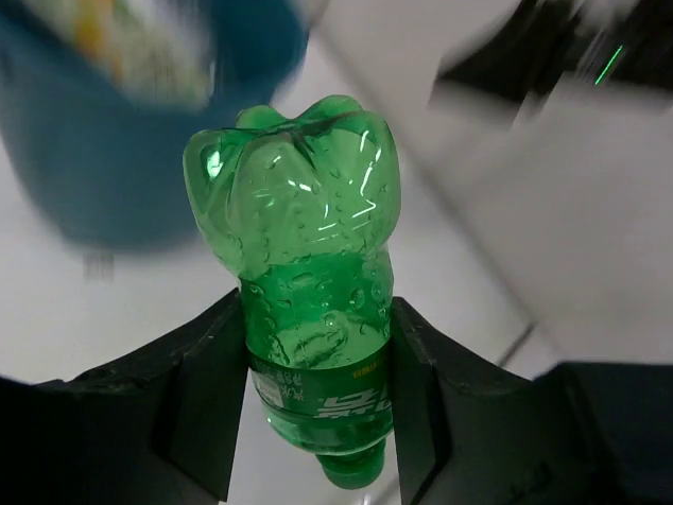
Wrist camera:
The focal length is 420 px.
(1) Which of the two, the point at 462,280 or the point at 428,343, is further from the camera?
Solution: point at 462,280
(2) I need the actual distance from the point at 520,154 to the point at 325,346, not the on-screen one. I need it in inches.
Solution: 25.5
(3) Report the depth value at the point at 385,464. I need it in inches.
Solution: 19.1
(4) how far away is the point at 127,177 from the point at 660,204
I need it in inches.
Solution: 25.0
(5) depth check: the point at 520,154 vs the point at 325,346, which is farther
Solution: point at 520,154
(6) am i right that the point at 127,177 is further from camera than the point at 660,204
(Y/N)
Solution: N
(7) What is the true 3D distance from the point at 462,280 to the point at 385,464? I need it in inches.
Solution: 12.7
